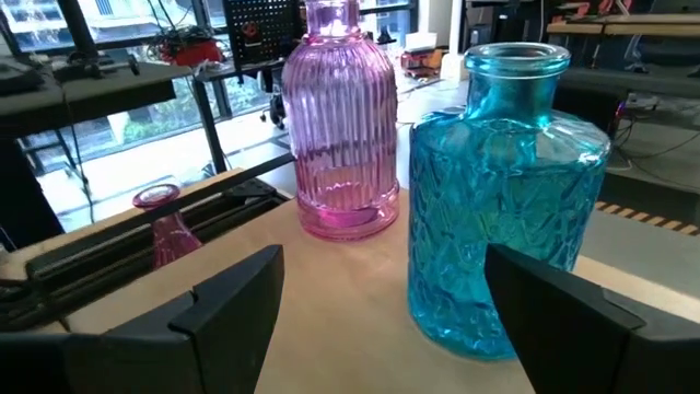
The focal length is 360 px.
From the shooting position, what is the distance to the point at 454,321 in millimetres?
141

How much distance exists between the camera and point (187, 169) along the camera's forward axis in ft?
8.799

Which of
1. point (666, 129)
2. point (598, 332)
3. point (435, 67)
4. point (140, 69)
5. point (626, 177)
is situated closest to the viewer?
point (598, 332)

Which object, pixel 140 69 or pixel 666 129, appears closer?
pixel 140 69

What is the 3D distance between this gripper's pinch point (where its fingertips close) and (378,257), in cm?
8.8

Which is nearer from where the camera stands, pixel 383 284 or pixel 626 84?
pixel 383 284

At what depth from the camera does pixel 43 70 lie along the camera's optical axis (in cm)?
71.2

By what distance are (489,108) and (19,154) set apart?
0.811 metres

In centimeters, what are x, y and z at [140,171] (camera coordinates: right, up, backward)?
(-165.8, 20.2, -269.6)

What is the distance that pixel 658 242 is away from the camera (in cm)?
164.8

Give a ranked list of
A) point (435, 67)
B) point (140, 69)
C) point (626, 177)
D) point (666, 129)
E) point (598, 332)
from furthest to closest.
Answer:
point (435, 67) → point (666, 129) → point (626, 177) → point (140, 69) → point (598, 332)

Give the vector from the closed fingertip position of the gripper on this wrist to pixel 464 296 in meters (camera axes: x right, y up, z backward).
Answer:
(0.030, -0.018, -0.023)

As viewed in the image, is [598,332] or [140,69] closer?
[598,332]

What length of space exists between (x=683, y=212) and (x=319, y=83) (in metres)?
2.395

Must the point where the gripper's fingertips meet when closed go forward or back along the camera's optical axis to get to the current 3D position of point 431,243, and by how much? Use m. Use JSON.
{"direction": "forward", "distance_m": 0.021}

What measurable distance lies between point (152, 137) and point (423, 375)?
3.673 metres

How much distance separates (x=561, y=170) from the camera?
104 millimetres

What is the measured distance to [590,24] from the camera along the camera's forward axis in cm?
226.2

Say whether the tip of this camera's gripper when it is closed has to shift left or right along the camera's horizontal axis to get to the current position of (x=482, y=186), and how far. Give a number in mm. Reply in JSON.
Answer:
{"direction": "right", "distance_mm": 28}

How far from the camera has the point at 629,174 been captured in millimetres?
2199

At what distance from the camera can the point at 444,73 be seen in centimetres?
449.2

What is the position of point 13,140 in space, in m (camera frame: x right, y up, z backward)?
(-0.593, 0.098, -0.606)

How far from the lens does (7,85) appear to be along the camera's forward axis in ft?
2.111

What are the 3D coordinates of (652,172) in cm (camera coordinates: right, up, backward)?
(186.0, 15.9, -220.4)

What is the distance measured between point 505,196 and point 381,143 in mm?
97

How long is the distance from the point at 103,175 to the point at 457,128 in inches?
125.44
